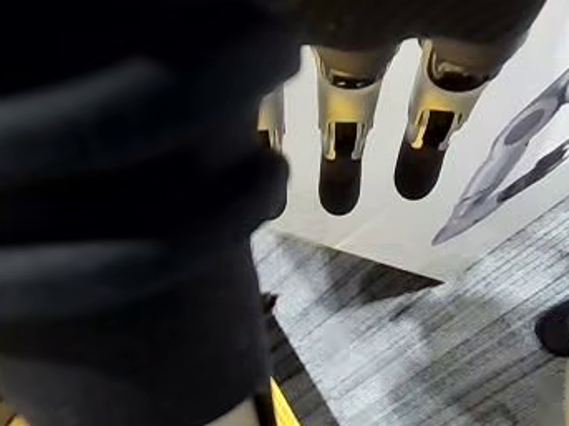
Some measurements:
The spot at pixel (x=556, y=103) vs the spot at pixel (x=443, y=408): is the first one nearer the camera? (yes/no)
Yes
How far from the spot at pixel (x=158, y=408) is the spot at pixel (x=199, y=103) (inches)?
1.4 inches
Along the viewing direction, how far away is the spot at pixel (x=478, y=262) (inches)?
21.1 inches
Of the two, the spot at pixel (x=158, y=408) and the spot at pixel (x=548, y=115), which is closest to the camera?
The spot at pixel (x=158, y=408)
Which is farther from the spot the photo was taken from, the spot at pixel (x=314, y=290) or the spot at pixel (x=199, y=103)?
The spot at pixel (x=314, y=290)
